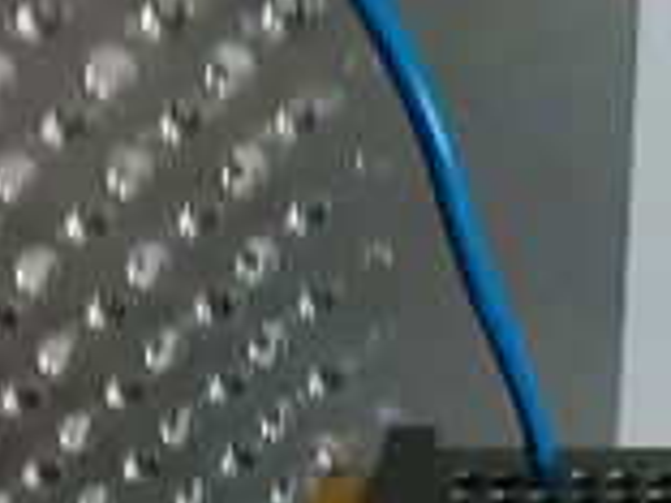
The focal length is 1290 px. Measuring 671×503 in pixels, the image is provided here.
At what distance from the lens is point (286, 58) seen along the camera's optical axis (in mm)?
234

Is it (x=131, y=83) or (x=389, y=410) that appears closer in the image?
(x=131, y=83)

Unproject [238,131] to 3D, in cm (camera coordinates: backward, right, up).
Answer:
(-24.1, -1.7, 2.1)

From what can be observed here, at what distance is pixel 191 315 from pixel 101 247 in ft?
0.071

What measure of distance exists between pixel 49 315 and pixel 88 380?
0.016m

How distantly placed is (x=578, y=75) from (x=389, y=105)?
0.035 metres

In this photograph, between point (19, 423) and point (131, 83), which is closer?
point (131, 83)

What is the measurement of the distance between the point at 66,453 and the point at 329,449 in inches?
2.11

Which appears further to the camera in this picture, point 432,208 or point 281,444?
point 281,444

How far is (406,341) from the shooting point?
10.43 inches

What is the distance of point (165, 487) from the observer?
0.286m

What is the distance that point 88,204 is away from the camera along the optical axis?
0.821ft

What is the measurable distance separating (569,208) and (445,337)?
0.038 meters

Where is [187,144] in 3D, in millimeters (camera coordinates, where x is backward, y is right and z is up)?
(-243, -26, 19)

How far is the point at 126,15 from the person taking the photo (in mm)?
231

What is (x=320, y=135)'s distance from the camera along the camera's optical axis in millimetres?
241

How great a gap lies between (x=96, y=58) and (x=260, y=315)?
59 mm

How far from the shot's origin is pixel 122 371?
0.270 meters

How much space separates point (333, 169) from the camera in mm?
245

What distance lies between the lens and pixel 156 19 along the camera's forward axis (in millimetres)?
231

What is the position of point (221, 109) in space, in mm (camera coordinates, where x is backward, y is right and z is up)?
(-239, -20, 25)
